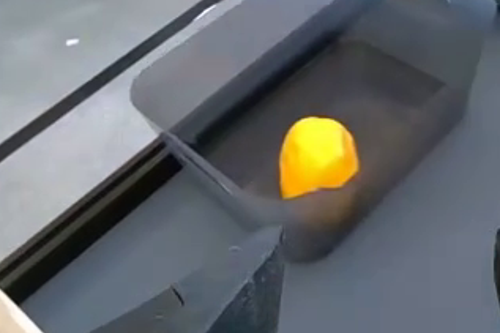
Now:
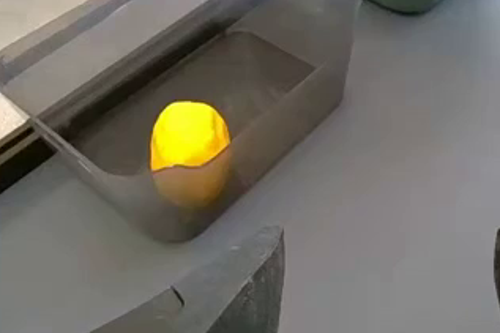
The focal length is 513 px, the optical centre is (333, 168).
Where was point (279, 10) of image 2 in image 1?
[394, 16]
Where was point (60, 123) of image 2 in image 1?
[189, 138]
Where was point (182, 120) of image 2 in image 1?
[312, 138]
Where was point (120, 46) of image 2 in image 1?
[243, 61]
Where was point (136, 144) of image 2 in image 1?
[259, 158]
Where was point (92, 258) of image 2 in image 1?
hidden
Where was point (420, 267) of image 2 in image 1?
out of view
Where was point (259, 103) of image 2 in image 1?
[379, 114]
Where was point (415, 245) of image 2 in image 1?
out of view
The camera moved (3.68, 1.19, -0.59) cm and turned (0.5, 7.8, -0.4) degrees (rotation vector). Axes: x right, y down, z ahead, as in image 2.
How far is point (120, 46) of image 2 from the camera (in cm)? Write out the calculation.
Match in image 1: (243, 61)
Lens distortion: small
Without the rotation = (243, 61) rotated by (-0.5, -7.8, 0.4) degrees = (170, 61)
Shift in x = 170 - 120 = 50 px
Pixels from centre = 170 - 333 = -163 px
Depth = (focal length * move right - pixels from centre * move ahead) / shift = (513 * 3.68 - (-163) * (-0.59)) / 50 = (1887.84 - 96.17) / 50 = 1791.67 / 50 = 35.8 cm
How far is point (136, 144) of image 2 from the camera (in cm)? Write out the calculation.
Match in image 1: (259, 158)
Lens distortion: small
Without the rotation = (259, 158) rotated by (-0.5, -7.8, 0.4) degrees = (186, 161)
Shift in x = 186 - 136 = 50 px
Pixels from centre = 186 - 333 = -147 px
Depth = (focal length * move right - pixels from centre * move ahead) / shift = (513 * 3.68 - (-147) * (-0.59)) / 50 = (1887.84 - 86.73) / 50 = 1801.11 / 50 = 36.0 cm
